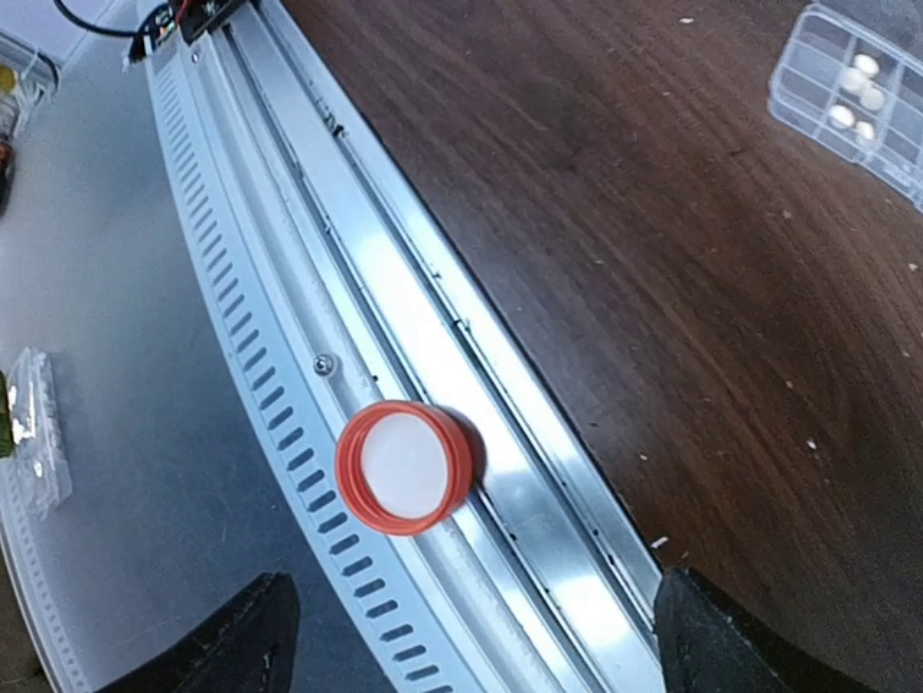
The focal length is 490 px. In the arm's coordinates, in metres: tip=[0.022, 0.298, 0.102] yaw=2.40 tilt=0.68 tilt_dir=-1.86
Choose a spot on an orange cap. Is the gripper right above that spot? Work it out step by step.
Orange cap: at (456, 436)
Spot straight below the gripper: (556, 528)
Offset right in the image ~ -0.034 m
Offset up in the image ~ 0.037 m
Image right, in the arm's axes = (cos(yaw), sin(yaw)) = (cos(2.40), sin(2.40)) = (-0.737, 0.675)
Image up, in the arm's axes = (-sin(yaw), cos(yaw)) = (-0.675, -0.737)
Move = offset right * image right + offset up * image up = -0.034 * (-0.737, 0.675) + 0.037 * (-0.675, -0.737) = (0.000, -0.050) m
Goal = tip + move = (0.022, 0.298) + (0.000, -0.050) = (0.022, 0.248) m
Distance to move = sqrt(0.000**2 + (-0.050)**2) = 0.050 m
Lined up (within 0.02 m)? 0.050 >= 0.02, so no
